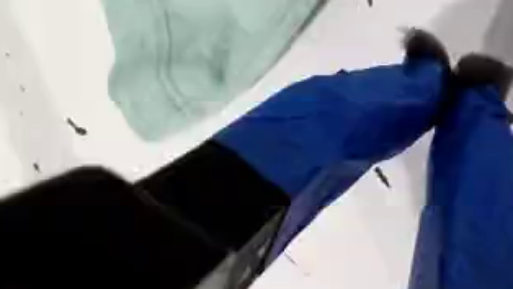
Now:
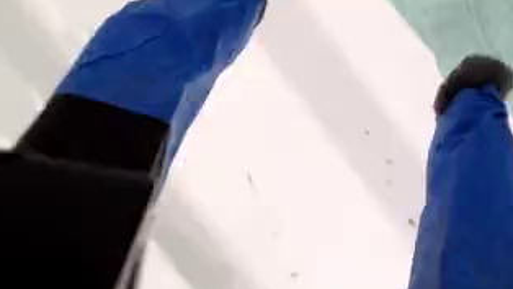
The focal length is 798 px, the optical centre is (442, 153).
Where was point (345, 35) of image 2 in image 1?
out of view
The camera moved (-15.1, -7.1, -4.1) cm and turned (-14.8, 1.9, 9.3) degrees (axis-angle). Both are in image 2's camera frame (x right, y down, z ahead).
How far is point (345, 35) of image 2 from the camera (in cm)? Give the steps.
In image 1: out of view, so can't triangulate
Depth by eye ~ 30.5 cm
